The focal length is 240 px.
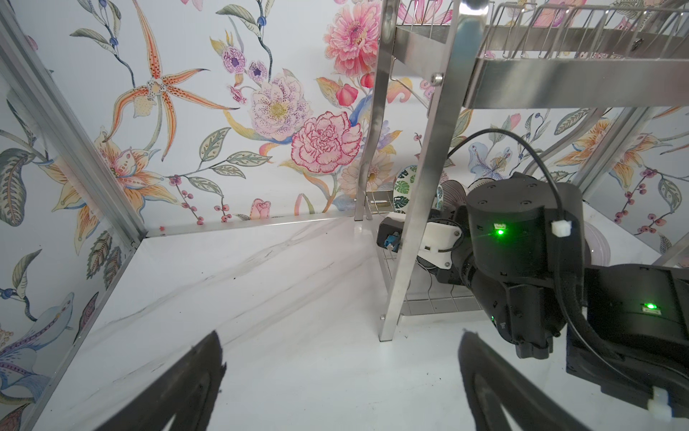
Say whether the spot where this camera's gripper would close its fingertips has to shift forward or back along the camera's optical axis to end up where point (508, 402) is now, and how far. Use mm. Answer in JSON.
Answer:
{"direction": "back", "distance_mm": 26}

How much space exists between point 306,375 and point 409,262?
21.9 centimetres

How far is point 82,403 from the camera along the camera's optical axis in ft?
1.026

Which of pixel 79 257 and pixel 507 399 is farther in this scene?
pixel 79 257

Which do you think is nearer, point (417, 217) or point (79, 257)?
point (417, 217)

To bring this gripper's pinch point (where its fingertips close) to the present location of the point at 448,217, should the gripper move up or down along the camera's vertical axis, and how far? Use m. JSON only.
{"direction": "up", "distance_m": 0.042}

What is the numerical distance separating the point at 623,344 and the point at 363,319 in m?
0.302

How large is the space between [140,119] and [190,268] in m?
0.270

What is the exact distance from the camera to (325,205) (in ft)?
2.052

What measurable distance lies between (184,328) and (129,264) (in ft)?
0.660

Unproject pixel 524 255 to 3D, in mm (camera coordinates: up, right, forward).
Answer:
(-31, 135, 178)

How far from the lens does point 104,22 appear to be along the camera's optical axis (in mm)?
355

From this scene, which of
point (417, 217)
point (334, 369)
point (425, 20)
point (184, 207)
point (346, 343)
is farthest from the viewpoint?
point (184, 207)

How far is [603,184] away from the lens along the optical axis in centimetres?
68.4

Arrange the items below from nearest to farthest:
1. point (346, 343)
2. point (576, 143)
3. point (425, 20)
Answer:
1. point (346, 343)
2. point (425, 20)
3. point (576, 143)

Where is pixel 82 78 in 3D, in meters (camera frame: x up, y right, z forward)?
(0.196, -0.414, 0.386)

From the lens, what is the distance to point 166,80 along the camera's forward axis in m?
0.411

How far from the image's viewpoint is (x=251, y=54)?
1.358ft

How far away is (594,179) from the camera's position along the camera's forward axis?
2.273 ft

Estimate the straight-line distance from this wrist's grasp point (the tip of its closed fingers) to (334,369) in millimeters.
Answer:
304

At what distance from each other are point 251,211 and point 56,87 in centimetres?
36.4

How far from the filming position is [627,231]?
2.097ft

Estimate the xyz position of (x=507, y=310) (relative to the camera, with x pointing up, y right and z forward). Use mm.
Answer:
(-78, 139, 202)

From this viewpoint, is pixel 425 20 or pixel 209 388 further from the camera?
pixel 425 20

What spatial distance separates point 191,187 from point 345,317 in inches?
16.44

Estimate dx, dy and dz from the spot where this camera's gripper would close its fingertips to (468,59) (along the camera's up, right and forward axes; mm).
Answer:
(142, 83, 62)

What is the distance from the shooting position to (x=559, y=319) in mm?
192
